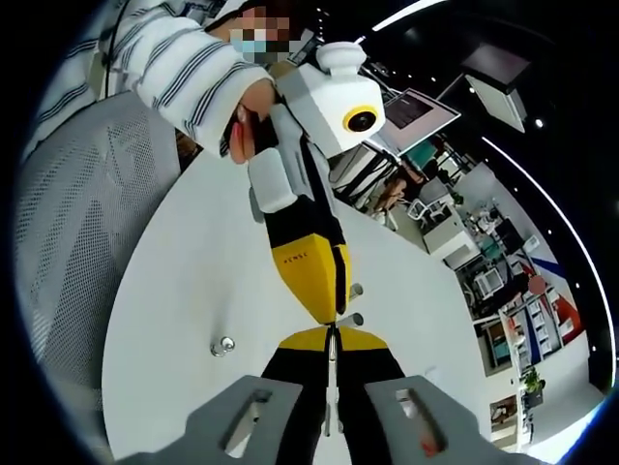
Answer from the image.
depth reading for point x=230, y=106	116mm
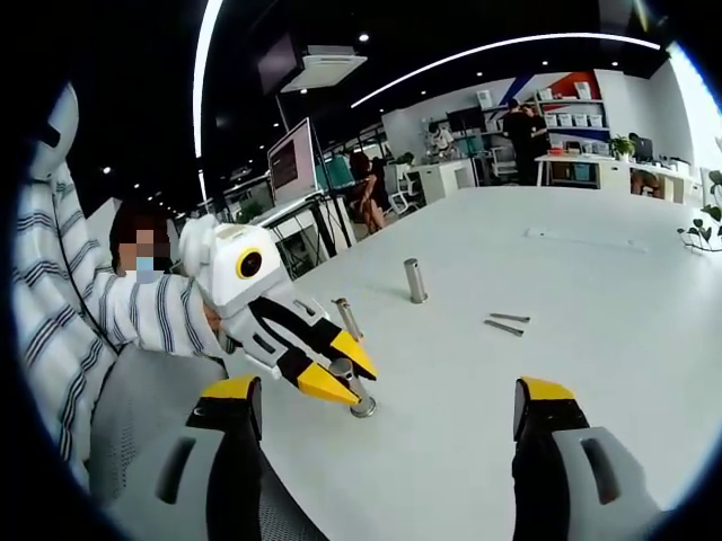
depth reading for point x=279, y=384	265mm
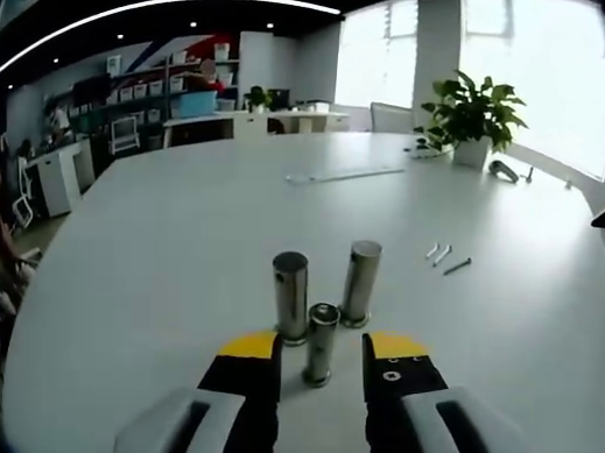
depth reading for point x=224, y=78	4228mm
